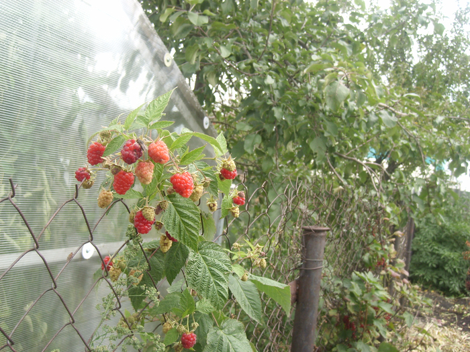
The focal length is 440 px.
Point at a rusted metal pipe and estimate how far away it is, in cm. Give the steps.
Pixel: (308, 289)
Opposite edges: (301, 350), (315, 226)
Span in pixels = √((315 - 301)² + (350 - 226)²) = 125 px
Real span ≈ 32.0 cm
Distance = focal length × real span / span in pixels = 440 × 32.0 / 125 = 112.6 cm
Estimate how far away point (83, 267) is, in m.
0.80
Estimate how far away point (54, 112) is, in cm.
76.2
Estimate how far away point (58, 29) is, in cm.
78.4
